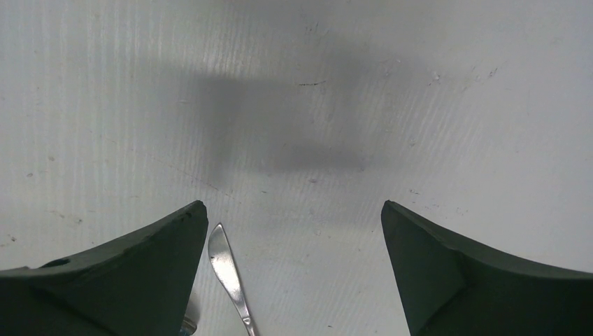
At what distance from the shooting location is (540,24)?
0.15 metres

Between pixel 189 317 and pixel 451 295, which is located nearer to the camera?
pixel 451 295

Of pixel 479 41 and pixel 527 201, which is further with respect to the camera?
pixel 527 201

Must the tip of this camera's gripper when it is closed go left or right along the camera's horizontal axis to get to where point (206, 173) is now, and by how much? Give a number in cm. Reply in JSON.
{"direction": "left", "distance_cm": 4.7}

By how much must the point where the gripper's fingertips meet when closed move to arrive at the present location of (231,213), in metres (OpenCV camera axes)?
(-0.036, 0.010, 0.031)

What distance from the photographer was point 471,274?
73 mm

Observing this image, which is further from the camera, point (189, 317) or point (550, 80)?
point (189, 317)

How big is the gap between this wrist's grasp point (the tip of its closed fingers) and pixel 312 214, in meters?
0.04

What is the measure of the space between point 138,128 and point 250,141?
58mm

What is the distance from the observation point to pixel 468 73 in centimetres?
15.6

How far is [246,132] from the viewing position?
0.16 metres

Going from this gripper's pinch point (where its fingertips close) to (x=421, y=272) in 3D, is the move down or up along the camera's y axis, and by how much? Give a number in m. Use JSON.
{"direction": "down", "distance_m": 0.019}

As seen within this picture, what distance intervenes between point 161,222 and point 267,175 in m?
0.07

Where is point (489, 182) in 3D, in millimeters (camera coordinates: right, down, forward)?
(121, 9, 182)

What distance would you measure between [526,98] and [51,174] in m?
0.27

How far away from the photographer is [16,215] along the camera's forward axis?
0.568 ft

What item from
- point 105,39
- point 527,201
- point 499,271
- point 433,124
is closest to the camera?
point 499,271

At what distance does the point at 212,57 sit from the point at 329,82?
0.194ft

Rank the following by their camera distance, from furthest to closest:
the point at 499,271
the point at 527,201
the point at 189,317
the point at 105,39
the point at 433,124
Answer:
the point at 189,317
the point at 527,201
the point at 433,124
the point at 105,39
the point at 499,271

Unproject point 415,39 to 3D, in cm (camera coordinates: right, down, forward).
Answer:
(6.1, -6.3, 14.8)

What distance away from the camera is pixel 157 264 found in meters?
0.10

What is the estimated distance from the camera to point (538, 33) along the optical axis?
0.15m

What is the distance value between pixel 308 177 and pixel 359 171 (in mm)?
30

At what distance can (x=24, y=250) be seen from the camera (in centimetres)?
18.2

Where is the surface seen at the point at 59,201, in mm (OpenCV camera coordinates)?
(-133, 20, 171)

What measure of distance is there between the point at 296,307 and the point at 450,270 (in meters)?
0.15

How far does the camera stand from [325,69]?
151 mm
